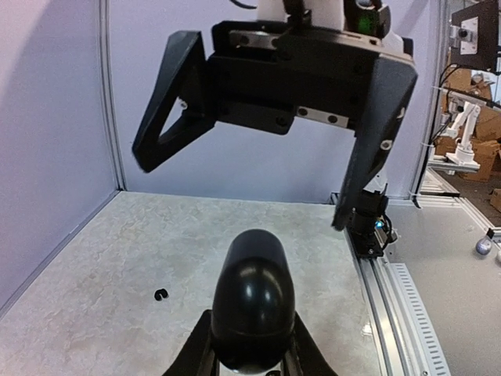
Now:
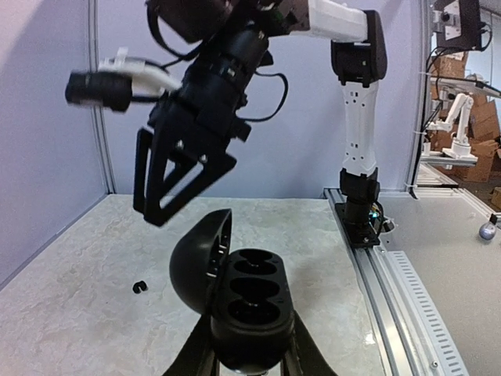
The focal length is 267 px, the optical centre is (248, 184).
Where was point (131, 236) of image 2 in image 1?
[147, 240]
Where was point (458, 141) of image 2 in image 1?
[462, 147]
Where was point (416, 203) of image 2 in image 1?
[419, 212]
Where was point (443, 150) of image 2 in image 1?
[447, 154]
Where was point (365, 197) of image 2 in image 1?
[375, 211]
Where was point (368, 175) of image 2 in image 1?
[381, 192]
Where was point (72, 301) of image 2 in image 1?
[95, 308]
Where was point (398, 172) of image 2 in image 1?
[404, 181]
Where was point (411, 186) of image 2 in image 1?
[415, 195]
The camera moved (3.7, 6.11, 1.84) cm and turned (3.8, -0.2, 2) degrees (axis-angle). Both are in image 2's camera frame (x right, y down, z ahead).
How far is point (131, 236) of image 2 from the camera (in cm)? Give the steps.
In image 1: (147, 240)
Lens distortion: too large to triangulate
Depth by eye ~ 58.1 cm
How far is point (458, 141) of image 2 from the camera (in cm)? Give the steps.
In image 1: (462, 147)
Lens distortion: too large to triangulate
Depth by eye ~ 103.9 cm
